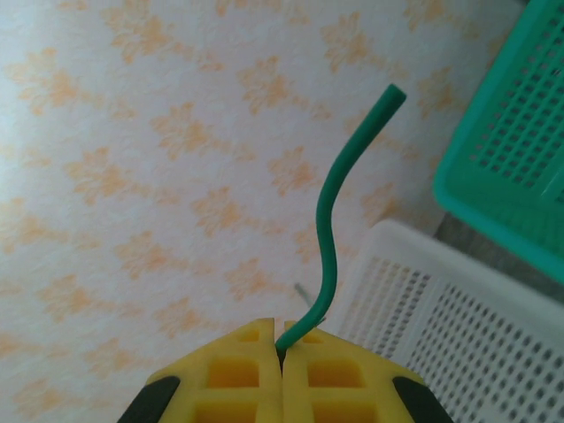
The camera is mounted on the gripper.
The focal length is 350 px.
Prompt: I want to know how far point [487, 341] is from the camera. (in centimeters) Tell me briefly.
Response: The estimated depth of point [487, 341] from the camera is 34.7 cm.

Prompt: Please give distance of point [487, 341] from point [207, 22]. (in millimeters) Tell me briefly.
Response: In the real scene, point [487, 341] and point [207, 22] are separated by 412 mm, point to point.

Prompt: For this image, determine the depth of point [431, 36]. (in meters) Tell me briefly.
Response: In camera coordinates, point [431, 36] has a depth of 0.367 m.

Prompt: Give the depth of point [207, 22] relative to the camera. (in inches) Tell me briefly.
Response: In camera coordinates, point [207, 22] has a depth of 12.3 in.

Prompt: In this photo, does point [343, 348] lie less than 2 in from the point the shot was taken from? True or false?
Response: False.

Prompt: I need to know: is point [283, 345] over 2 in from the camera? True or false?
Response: True.

